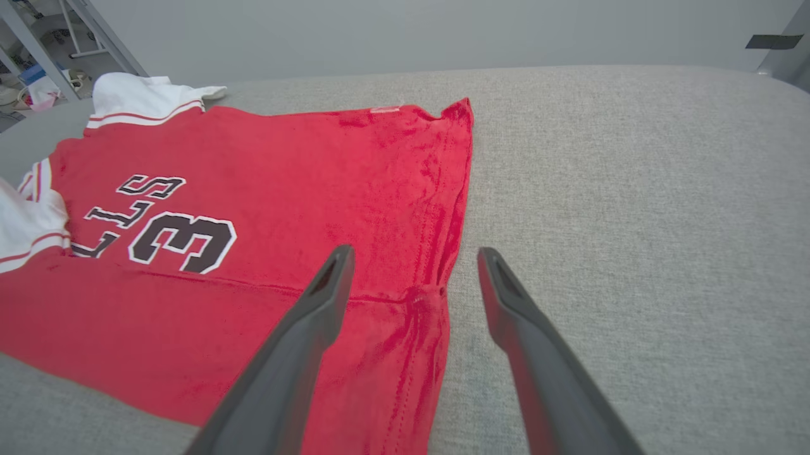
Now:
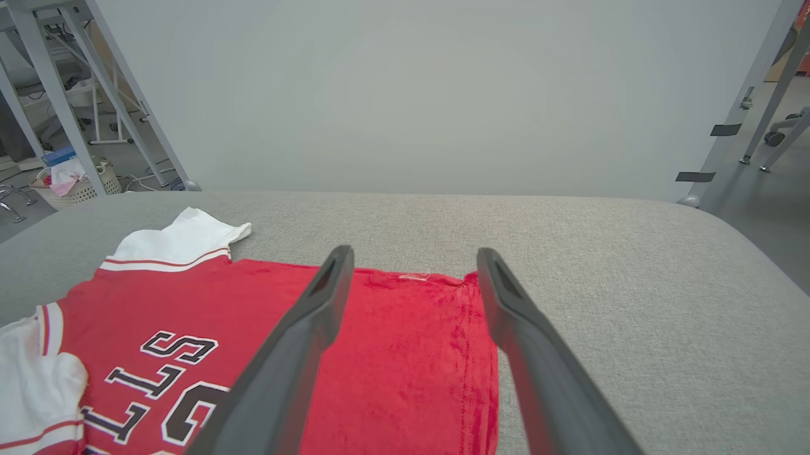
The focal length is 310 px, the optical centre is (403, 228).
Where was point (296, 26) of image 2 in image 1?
out of view
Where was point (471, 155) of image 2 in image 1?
[475, 20]
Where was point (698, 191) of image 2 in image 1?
[772, 63]
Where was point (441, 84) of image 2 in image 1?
out of view
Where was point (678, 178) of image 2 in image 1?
[750, 44]
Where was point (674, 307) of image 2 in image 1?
[737, 214]
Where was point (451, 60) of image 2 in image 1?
out of view
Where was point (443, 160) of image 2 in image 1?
[439, 30]
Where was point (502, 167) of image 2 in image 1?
[516, 34]
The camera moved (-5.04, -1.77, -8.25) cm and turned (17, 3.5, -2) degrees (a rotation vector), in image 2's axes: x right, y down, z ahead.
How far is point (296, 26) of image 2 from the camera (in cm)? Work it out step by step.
Same point in image 1: out of view, so can't triangulate
Depth by eye ≈ 54.1 cm
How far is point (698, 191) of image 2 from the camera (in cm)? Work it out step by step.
Same point in image 1: (772, 63)
Lens distortion: too large to triangulate
Depth by eye ≈ 58.5 cm
